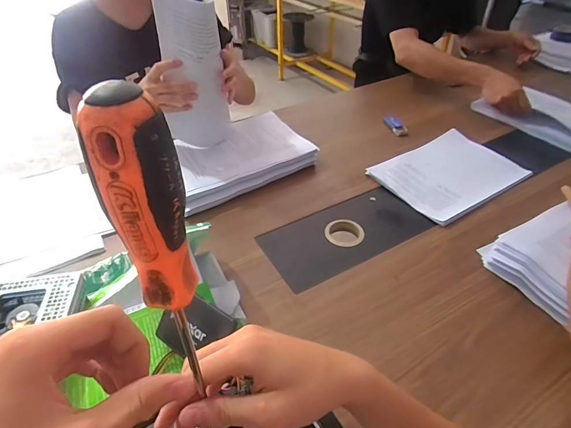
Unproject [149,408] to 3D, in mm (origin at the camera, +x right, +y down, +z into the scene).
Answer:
(-70, 100, 192)

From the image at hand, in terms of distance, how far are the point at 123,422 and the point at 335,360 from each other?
0.152 m

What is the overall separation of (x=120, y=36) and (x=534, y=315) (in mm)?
1065

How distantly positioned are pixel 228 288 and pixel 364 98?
1.002m

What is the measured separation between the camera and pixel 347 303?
577 millimetres

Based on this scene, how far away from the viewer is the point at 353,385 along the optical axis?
267mm

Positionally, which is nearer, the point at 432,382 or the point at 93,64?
the point at 432,382

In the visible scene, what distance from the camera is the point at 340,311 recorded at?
566 millimetres

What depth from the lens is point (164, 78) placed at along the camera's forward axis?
2.464ft

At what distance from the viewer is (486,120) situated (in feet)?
3.474

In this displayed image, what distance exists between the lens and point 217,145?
0.851 meters

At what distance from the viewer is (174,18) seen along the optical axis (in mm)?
641

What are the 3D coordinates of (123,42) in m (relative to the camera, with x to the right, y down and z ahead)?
(-0.414, -0.439, 0.956)

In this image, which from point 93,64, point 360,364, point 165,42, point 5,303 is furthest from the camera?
point 93,64

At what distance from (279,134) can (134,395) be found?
0.740 m

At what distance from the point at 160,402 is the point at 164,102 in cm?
65.5

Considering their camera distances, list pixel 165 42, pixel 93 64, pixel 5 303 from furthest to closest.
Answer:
pixel 93 64
pixel 165 42
pixel 5 303

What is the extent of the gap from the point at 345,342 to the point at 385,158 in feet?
1.630

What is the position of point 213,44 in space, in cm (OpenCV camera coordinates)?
(-13.1, -31.0, 67.9)

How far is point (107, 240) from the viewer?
2.200 feet

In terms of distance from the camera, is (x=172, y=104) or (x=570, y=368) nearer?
(x=570, y=368)

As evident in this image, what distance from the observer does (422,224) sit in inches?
27.93
